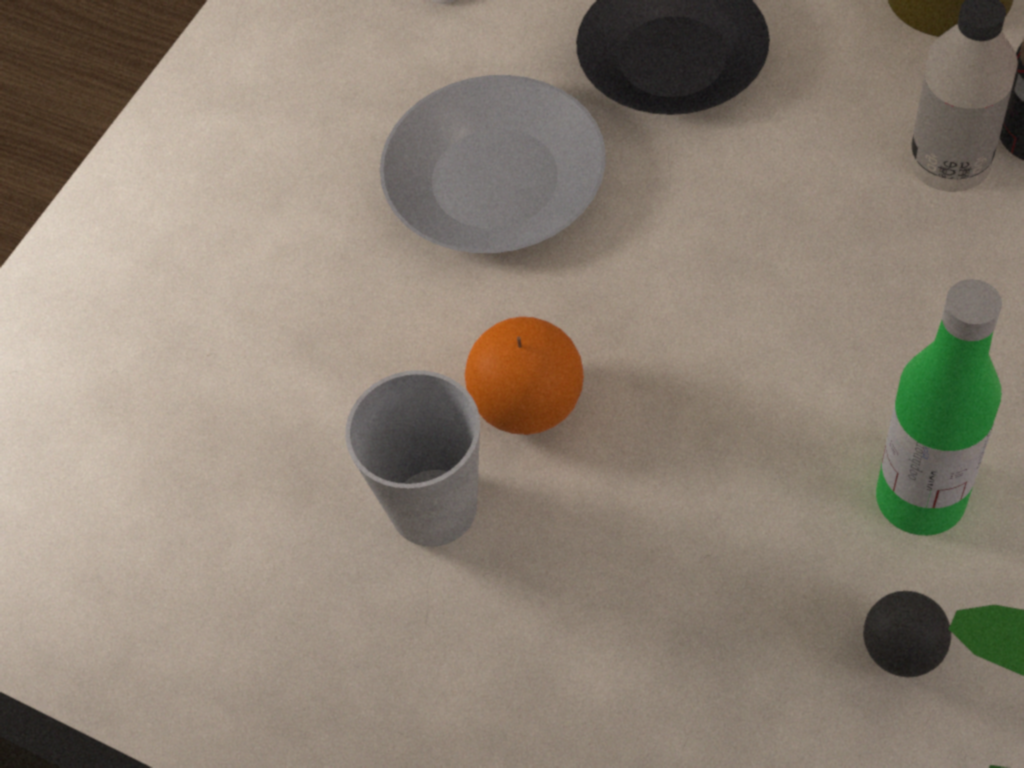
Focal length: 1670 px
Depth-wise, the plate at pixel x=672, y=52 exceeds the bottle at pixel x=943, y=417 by 35.5 cm.
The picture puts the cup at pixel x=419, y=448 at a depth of 113.3 cm.
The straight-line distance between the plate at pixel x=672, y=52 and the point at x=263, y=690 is 60.1 cm.
